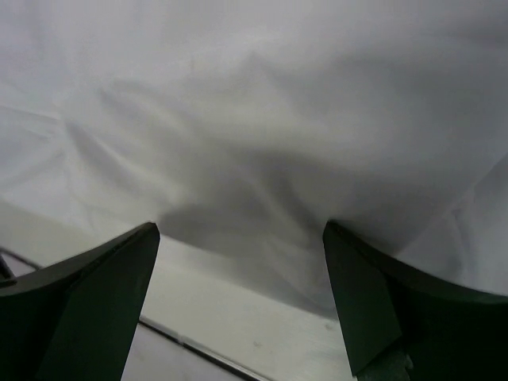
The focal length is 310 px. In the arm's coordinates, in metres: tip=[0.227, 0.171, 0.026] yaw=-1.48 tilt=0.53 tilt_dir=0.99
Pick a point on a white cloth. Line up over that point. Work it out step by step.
White cloth: at (239, 123)
Where the gripper would land: (256, 210)
Offset right in the picture ≈ -0.008 m
Offset up in the picture ≈ 0.047 m
Picture right, in the arm's axes = (cos(yaw), sin(yaw)) = (cos(-1.48), sin(-1.48)) = (0.091, -0.996)
Picture up, in the arm's axes = (-sin(yaw), cos(yaw)) = (0.996, 0.091)
Move = offset right × picture right + offset up × picture up = -0.008 × (0.091, -0.996) + 0.047 × (0.996, 0.091) = (0.046, 0.012) m
Goal = tip + move = (0.227, 0.171) + (0.046, 0.012) = (0.273, 0.183) m
Length of the move = √(0.046² + 0.012²) = 0.048 m
Lined up before the move (within 0.02 m)? 0.048 ≥ 0.02, so no
